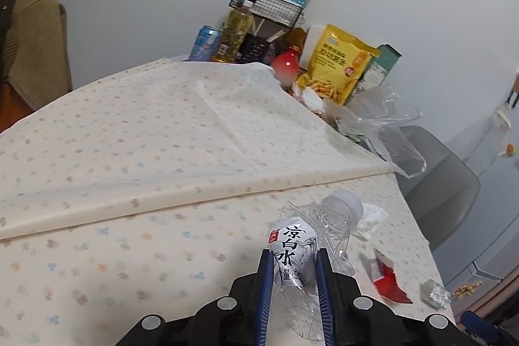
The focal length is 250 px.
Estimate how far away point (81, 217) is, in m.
0.15
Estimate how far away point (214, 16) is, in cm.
82.1
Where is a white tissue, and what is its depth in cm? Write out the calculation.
Pixel: (375, 214)
Edge pixels: (361, 238), (377, 206)
Span in the image = √((377 − 361)² + (238 − 206)²) = 36 px
Physical span ≈ 5.0 cm
Depth = focal length × physical span ÷ span in the image = 250 × 5.0 ÷ 36 = 34.7 cm
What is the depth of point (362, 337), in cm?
6.7
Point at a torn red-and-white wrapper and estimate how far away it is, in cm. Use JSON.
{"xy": [382, 267], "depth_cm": 29.1}
